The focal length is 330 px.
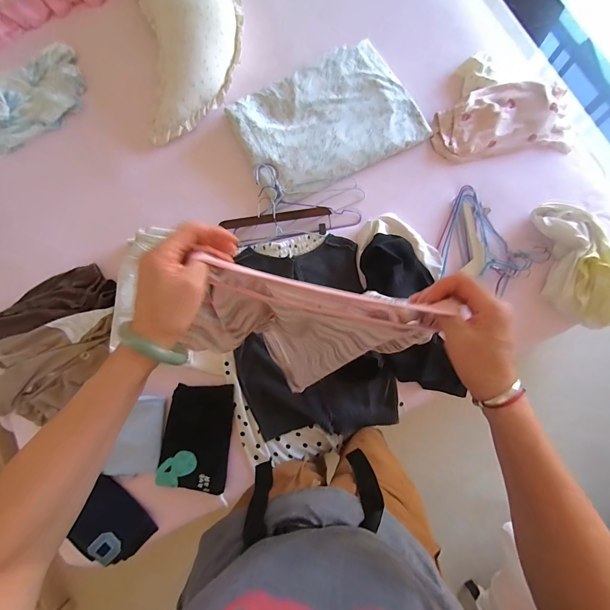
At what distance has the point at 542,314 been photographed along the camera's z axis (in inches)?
33.49

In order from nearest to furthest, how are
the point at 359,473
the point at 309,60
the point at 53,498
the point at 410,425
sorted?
the point at 53,498, the point at 359,473, the point at 309,60, the point at 410,425

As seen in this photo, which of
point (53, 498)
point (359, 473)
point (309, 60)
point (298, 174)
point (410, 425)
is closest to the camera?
point (53, 498)

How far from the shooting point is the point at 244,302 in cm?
42.2

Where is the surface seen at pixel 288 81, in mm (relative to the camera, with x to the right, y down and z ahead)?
(-49, -643, 952)

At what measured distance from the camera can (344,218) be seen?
0.921 m

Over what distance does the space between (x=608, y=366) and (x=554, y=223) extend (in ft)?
2.772

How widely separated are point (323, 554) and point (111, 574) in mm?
1405

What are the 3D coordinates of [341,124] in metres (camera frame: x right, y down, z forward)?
(0.103, -0.509, 0.936)

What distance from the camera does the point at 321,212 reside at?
915 millimetres

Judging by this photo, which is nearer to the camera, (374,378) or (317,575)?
(317,575)

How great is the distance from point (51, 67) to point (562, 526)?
5.037 feet

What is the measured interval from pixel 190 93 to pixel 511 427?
1.058 m

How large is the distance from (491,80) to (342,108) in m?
0.436

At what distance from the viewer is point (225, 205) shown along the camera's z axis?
3.230 ft

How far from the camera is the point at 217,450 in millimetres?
817

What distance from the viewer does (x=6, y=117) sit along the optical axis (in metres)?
0.965

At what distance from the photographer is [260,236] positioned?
0.907 metres

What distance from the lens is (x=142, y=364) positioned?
0.961 ft

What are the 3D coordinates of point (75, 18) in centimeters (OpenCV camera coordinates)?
(-76.1, -94.8, 109.9)

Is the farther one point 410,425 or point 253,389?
point 410,425

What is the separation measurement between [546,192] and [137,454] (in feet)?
4.306

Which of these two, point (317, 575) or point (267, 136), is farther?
point (267, 136)
